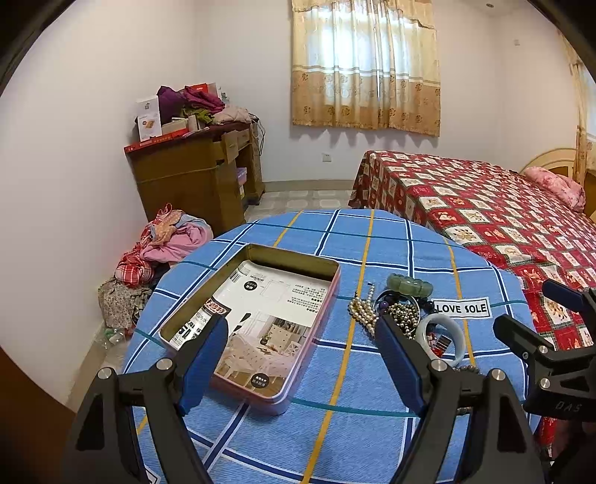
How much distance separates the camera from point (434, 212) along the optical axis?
559mm

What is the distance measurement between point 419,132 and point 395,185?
1581 mm

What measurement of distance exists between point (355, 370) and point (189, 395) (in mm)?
196

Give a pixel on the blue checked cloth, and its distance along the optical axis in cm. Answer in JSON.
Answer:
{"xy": [335, 439], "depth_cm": 15.5}

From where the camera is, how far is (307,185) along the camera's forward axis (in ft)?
7.63

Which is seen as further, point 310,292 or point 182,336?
point 310,292

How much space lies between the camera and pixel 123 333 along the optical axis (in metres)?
0.83

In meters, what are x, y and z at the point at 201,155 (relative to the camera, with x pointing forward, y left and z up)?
(1.041, 0.522, 0.533)

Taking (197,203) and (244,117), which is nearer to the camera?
(197,203)

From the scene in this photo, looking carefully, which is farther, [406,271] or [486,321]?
[406,271]

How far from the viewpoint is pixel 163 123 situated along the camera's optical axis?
1.03m

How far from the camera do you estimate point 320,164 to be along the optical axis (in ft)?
7.19

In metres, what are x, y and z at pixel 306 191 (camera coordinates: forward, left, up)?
(2.322, -0.063, 0.675)

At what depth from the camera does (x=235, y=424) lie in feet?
0.55

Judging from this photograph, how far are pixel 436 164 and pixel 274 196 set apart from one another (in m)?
1.59

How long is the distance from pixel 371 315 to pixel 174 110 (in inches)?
59.09

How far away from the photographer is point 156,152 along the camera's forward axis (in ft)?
3.29

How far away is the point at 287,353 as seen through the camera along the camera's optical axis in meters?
0.24
